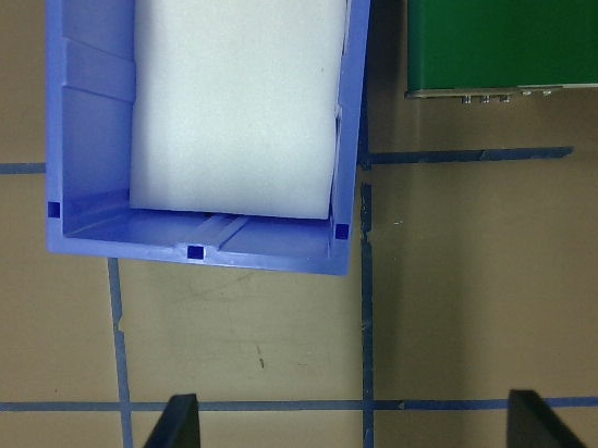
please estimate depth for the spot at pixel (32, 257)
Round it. 49 cm
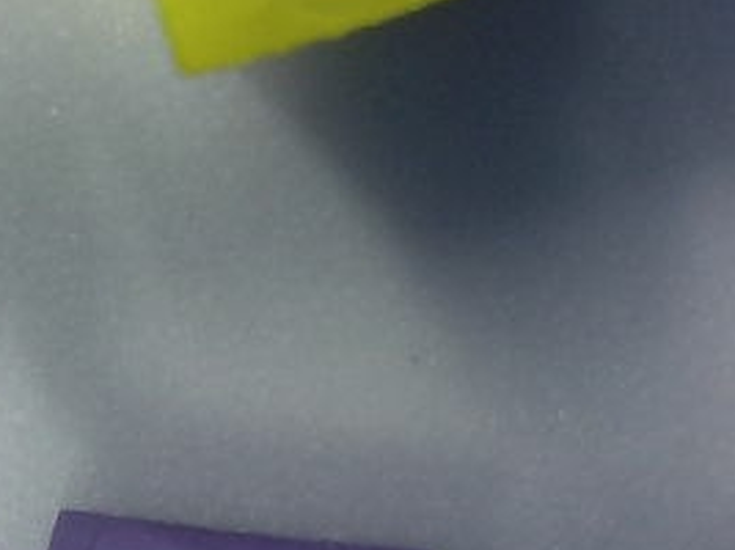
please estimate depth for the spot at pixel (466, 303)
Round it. 19 cm
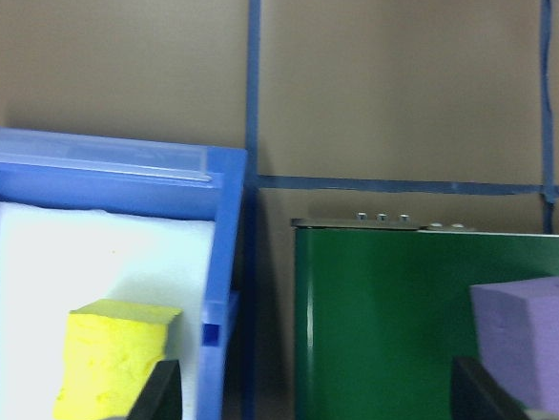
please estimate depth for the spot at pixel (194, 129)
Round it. 35 cm
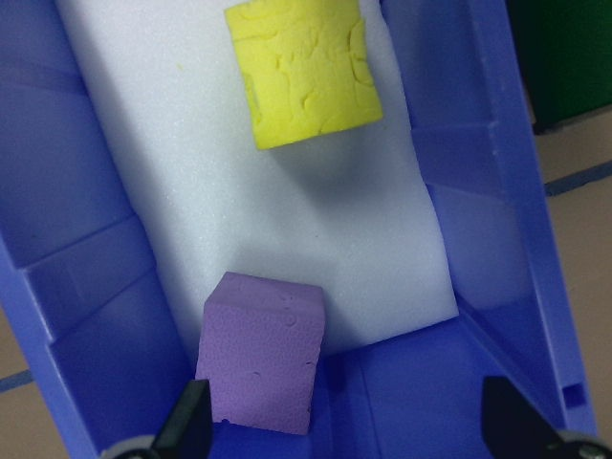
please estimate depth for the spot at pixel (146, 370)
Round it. 22 cm
